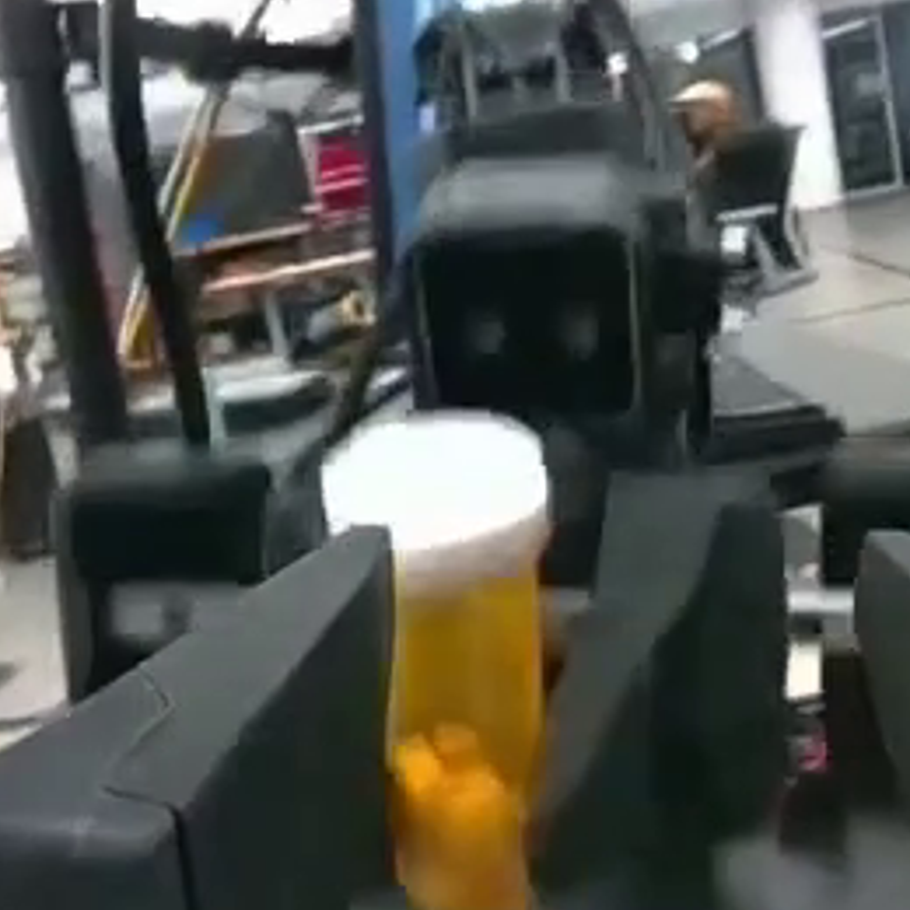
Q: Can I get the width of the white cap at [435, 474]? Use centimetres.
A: 2.7 cm
